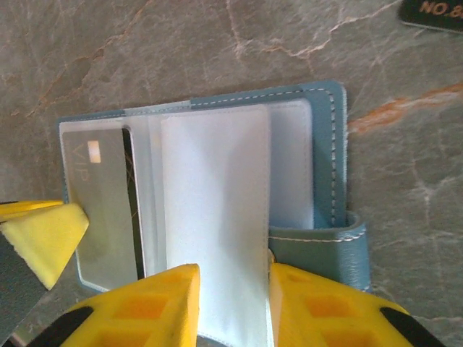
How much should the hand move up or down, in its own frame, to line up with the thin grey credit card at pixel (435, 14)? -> up by 3.0 inches
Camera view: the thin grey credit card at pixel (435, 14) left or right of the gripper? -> right
